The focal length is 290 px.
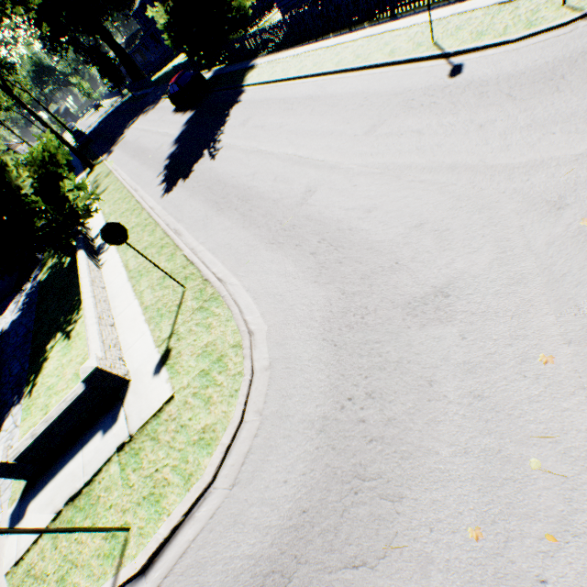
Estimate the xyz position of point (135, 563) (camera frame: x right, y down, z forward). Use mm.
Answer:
(-2280, 3893, 4230)

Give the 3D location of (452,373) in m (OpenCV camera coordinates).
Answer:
(2.02, 1.02, 3.72)

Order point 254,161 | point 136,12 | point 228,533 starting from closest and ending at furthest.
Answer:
point 228,533 < point 254,161 < point 136,12

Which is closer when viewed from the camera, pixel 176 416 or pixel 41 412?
pixel 176 416

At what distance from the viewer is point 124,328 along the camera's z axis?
8.09m

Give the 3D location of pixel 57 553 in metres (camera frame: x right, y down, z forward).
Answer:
(-4.00, 4.41, 4.98)

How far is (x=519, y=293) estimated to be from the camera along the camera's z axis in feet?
12.7

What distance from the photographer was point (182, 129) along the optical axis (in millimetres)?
18656

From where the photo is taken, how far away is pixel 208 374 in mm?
5605

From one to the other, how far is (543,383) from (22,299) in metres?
19.9

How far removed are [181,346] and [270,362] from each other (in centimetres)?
245

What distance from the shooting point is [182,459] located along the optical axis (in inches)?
190

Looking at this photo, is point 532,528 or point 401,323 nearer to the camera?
point 532,528

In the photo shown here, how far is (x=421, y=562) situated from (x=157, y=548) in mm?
3621

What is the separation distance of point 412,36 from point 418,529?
1311 centimetres

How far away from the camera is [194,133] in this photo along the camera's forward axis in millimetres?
16609

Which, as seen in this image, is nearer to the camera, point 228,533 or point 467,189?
point 228,533

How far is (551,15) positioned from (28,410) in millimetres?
16620

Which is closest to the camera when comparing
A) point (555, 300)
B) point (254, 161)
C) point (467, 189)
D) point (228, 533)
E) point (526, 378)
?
point (526, 378)

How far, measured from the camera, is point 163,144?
61.8 ft

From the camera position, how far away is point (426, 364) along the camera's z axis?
3.92 m

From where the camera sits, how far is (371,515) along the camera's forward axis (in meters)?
3.31

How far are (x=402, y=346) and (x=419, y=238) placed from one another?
6.75ft
